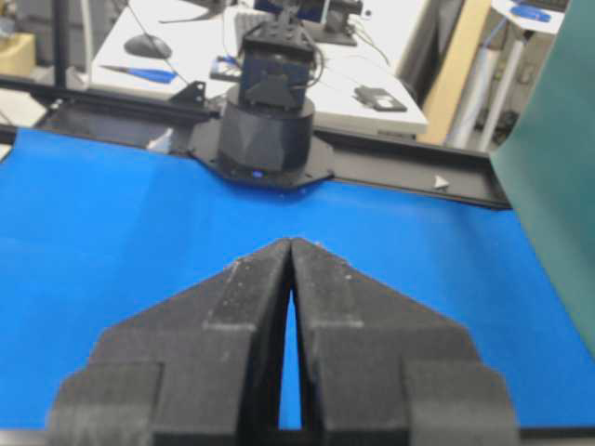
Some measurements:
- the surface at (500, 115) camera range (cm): 259
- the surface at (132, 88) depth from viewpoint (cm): 103
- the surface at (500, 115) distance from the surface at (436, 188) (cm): 193
